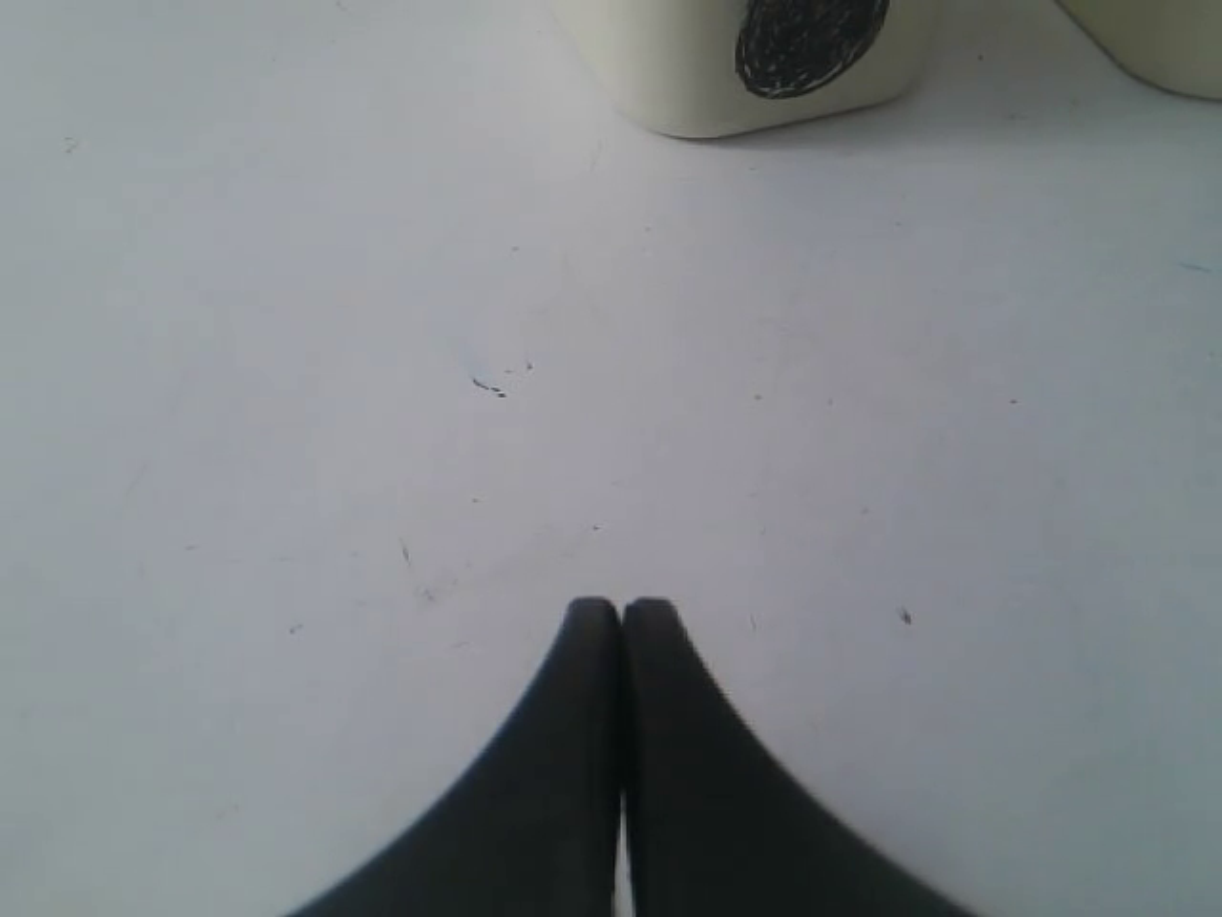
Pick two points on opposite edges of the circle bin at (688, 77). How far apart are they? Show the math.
True span ≈ 14.3 cm
Edges: (594, 69), (917, 69)
Apparent span = 917 − 594 = 323 px
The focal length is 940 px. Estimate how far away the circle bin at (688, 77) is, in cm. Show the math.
Depth = focal length × true span ÷ apparent span = 940 × 14.3 ÷ 323 = 41.6 cm
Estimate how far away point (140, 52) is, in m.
0.484
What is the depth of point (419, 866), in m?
0.064
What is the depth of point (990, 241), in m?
0.365
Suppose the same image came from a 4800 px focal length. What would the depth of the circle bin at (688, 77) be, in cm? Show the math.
Depth = focal length × true span ÷ apparent span = 4800 × 14.3 ÷ 323 = 212.5 cm
